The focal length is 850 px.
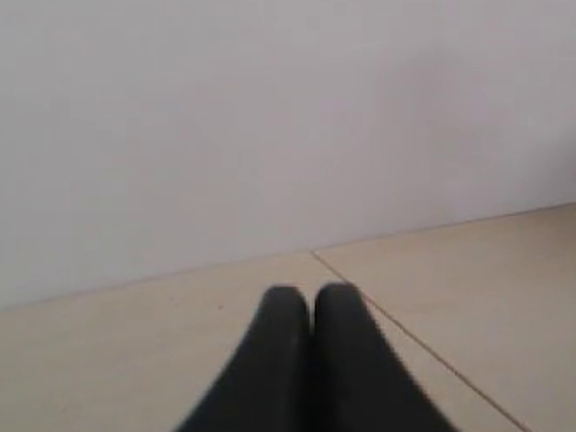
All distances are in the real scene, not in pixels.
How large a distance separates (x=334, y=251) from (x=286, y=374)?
0.702m

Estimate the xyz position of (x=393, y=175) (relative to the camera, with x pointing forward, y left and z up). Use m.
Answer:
(0.809, -0.100, 0.038)

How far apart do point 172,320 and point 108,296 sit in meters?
0.073

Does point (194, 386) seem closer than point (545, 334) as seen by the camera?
Yes

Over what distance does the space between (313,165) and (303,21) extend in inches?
5.22

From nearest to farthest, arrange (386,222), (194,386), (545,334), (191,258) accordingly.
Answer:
1. (194,386)
2. (545,334)
3. (191,258)
4. (386,222)

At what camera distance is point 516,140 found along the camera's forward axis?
33.55 inches

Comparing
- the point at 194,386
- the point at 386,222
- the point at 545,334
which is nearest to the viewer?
the point at 194,386

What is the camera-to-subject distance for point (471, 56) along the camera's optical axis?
31.24 inches

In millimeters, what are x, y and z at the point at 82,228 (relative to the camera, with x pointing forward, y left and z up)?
(705, 166, -10)

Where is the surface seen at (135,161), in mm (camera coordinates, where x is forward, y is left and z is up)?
(701, 124, 45)

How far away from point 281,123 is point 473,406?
0.959 ft

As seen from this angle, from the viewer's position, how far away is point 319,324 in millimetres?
107

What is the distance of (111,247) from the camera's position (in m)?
0.722

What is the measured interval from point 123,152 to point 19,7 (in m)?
0.141

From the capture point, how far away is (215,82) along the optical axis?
70.1cm

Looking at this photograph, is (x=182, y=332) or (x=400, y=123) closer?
(x=182, y=332)

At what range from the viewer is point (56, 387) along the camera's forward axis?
23.56 inches

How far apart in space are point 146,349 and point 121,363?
0.075ft

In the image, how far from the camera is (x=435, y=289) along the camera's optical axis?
72.3 cm

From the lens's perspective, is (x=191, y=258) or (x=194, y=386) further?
(x=191, y=258)

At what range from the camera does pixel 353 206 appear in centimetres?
80.3

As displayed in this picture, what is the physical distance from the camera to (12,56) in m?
0.630
